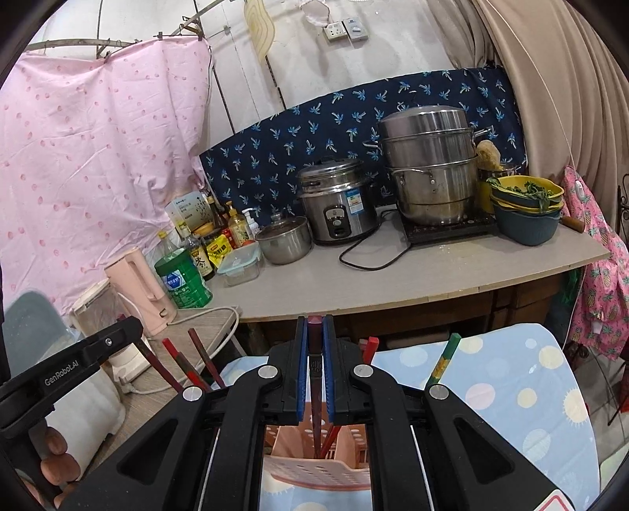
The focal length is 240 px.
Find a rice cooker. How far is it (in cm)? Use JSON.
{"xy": [335, 188], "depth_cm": 71.0}
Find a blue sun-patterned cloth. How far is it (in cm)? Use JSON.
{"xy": [252, 169], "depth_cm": 101.8}
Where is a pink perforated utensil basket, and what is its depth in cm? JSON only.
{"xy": [344, 471], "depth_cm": 16.1}
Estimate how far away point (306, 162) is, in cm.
95.1
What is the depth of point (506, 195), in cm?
45.1
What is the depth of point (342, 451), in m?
0.186
